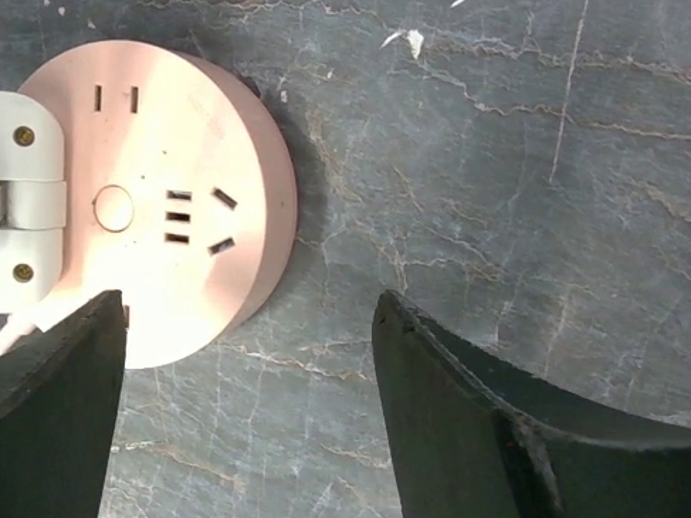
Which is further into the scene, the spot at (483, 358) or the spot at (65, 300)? The spot at (65, 300) is the more distant one.
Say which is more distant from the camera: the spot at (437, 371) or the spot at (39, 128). It's the spot at (39, 128).
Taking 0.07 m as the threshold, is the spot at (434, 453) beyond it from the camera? yep
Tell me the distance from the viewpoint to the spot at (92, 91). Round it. The depth is 0.17 m.
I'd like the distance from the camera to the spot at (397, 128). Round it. Its depth is about 0.19 m.
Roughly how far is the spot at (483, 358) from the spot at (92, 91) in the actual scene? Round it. The distance is about 0.14 m.
